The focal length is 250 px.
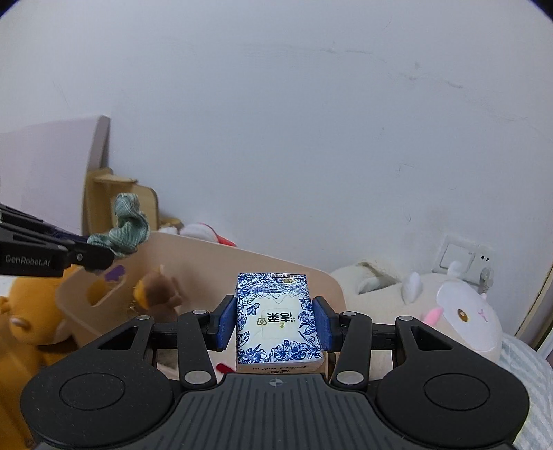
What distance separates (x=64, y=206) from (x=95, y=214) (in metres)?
0.12

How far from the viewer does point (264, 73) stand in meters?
0.39

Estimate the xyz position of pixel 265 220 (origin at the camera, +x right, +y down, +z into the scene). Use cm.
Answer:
(-1.6, -4.3, 49.9)

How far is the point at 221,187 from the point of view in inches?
19.44

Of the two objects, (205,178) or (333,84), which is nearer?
(333,84)

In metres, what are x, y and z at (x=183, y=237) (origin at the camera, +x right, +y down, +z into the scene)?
(-0.128, -0.008, 0.349)

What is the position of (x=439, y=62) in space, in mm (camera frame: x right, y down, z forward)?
(300, -327, 311)

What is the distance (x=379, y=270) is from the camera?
0.39 metres

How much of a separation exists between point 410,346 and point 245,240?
1.533 feet

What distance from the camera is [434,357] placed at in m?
0.06

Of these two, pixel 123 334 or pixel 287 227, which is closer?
pixel 123 334

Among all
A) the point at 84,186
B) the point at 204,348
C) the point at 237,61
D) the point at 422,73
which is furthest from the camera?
the point at 84,186

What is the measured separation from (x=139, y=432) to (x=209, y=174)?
495 mm

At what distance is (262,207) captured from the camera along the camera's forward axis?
0.49m

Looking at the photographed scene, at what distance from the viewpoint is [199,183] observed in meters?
0.50

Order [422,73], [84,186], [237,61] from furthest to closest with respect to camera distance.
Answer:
[84,186]
[237,61]
[422,73]

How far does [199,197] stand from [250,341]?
44.9 cm

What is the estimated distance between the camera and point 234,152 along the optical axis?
46.2 centimetres

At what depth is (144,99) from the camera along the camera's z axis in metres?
0.45

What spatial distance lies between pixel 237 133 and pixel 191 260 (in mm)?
249

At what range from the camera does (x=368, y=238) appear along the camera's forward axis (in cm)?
46.7

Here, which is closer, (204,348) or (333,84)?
(204,348)

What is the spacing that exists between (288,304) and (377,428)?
87mm
